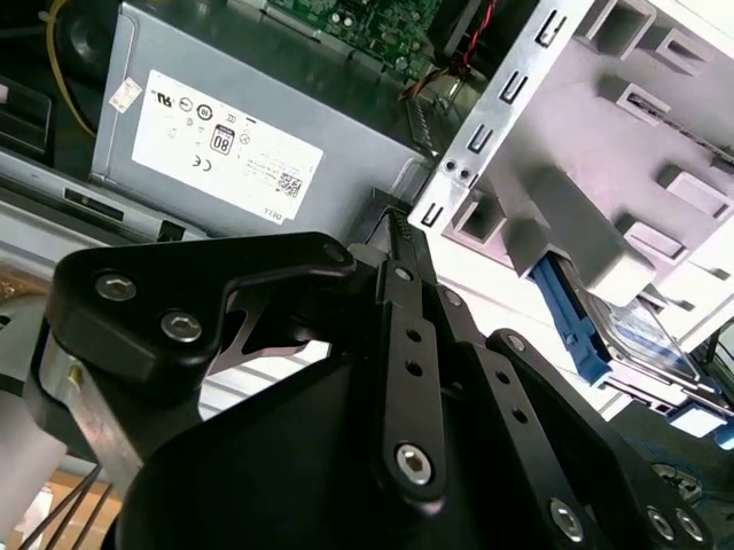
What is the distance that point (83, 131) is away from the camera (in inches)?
10.28

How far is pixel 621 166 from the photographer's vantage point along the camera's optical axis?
1.136 ft

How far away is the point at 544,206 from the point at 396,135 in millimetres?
187

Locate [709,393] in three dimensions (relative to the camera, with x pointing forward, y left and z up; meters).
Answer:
(0.282, -0.216, -0.076)

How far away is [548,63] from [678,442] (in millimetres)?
2017

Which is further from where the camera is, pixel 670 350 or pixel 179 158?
pixel 670 350

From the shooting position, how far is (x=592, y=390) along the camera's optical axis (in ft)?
1.587

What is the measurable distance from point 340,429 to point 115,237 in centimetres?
18.6

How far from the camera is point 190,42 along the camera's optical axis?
0.178 meters

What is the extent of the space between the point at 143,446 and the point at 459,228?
0.298 m

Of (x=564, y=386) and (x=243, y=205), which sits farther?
(x=243, y=205)

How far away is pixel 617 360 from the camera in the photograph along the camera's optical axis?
0.258m

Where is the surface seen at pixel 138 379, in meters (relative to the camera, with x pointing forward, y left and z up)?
(0.071, 0.036, -0.017)

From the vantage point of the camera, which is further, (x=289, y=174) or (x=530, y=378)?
(x=289, y=174)

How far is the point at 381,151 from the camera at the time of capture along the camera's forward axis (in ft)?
0.648

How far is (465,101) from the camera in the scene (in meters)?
0.261

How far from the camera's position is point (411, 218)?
0.200 metres

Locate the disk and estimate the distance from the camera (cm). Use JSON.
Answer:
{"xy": [624, 332], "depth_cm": 29.2}
